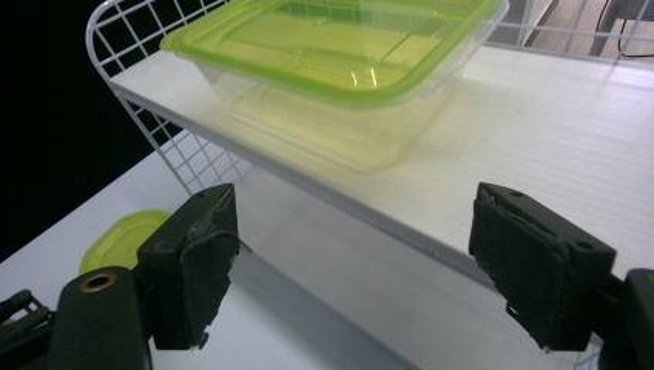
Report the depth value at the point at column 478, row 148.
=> The depth is 0.157 m.
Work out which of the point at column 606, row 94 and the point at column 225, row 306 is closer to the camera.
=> Going with the point at column 606, row 94.
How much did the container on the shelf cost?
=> Can't tell from the photo.
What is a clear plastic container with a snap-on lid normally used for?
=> It is normally used for storing food.
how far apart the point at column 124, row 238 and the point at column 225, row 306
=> My estimate is 0.132 m.
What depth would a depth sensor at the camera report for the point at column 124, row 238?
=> Looks like 0.358 m.
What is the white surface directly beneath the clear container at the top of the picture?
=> A white shelf.
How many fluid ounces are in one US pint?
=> 16 US fluid ounces.
